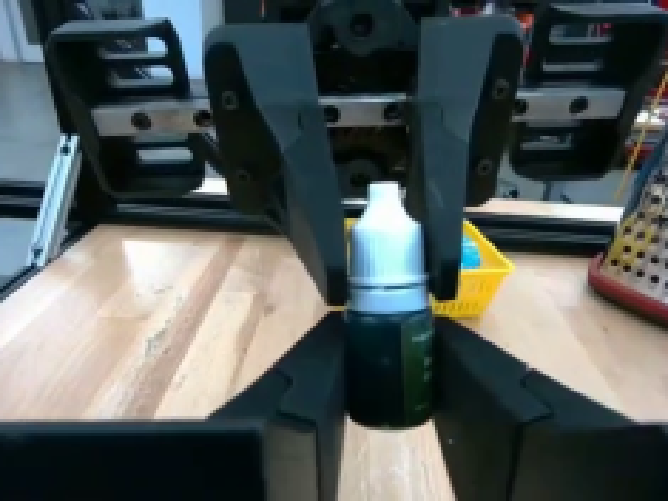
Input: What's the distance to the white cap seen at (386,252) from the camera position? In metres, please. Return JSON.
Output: {"estimate_m": 0.088}
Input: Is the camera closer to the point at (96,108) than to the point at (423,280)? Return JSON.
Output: {"estimate": false}
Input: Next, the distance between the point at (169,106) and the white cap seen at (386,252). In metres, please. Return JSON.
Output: {"estimate_m": 0.095}
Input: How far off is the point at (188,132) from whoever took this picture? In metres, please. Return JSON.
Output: {"estimate_m": 0.149}
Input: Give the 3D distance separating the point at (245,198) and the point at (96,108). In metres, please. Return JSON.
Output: {"estimate_m": 0.054}
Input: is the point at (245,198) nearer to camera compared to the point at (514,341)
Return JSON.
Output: {"estimate": true}
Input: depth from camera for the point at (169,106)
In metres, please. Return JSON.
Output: {"estimate_m": 0.143}
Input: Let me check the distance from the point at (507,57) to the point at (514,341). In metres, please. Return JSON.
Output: {"estimate_m": 0.310}
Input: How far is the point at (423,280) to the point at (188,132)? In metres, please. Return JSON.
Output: {"estimate_m": 0.099}
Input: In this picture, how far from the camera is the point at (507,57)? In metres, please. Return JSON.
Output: {"estimate_m": 0.122}
